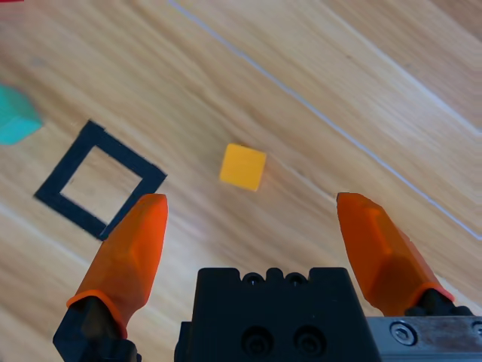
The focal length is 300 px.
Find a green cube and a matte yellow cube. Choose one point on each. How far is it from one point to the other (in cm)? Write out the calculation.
Green cube: pixel (20, 121), depth ≈ 27.8 cm
Matte yellow cube: pixel (243, 164), depth ≈ 28.7 cm
Difference across the image ≈ 21.6 cm
Depth difference = 28.7 - 27.8 = 0.9 cm
Distance = sqrt(difference across the image^2 + depth difference^2) = sqrt(21.6^2 + 0.9^2) = 21.6 cm
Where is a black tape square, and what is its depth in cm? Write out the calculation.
Pixel: (93, 136)
Edges: (73, 222), (127, 148)
Size in pixels = sqrt((127 - 73)^2 + (222 - 148)^2) = 92 px
Physical size ≈ 9.9 cm
Depth = focal length * physical size / size in pixels = 300 * 9.9 / 92 = 32.3 cm
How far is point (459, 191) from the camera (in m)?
0.342
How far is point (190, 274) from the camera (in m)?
0.326
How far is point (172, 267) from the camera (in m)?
0.325
